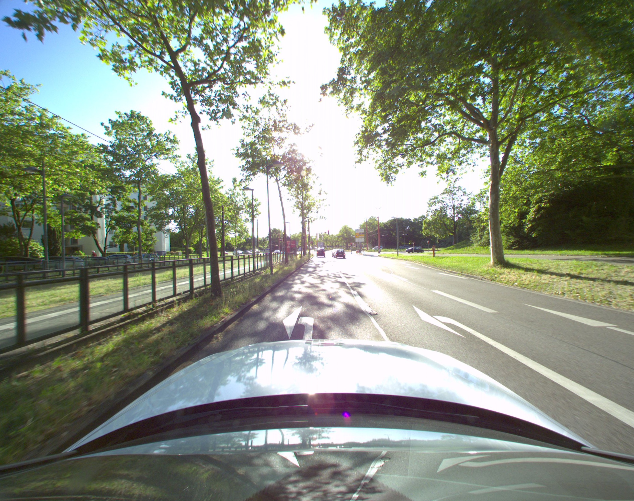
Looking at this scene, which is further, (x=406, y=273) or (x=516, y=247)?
(x=516, y=247)

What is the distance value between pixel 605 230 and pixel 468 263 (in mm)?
12180

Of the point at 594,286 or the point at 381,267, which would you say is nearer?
the point at 594,286

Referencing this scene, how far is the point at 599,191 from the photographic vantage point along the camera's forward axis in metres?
20.0

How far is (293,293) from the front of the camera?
8095 millimetres

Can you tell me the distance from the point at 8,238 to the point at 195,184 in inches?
1981

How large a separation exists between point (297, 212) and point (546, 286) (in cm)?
3517

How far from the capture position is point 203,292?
21.9 ft

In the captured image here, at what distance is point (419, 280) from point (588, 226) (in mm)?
17732

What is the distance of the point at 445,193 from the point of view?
143 feet

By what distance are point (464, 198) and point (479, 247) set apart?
15438 mm

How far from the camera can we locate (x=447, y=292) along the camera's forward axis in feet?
27.0

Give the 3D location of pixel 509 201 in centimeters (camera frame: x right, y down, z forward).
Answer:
(1371, -338, 1727)

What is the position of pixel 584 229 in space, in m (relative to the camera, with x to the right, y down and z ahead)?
(21.34, -1.58, 19.20)

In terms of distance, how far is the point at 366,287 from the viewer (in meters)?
9.65

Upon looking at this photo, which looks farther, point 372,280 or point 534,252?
point 534,252

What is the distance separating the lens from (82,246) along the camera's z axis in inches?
1709

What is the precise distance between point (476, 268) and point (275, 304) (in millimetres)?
12105

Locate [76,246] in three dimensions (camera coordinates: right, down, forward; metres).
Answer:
(-44.65, -0.38, 43.27)

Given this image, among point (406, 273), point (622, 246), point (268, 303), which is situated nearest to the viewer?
point (268, 303)

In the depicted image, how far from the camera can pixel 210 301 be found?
5.77 meters

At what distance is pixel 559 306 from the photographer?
614 cm

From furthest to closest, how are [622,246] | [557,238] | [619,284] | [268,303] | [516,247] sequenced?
[516,247], [557,238], [622,246], [619,284], [268,303]
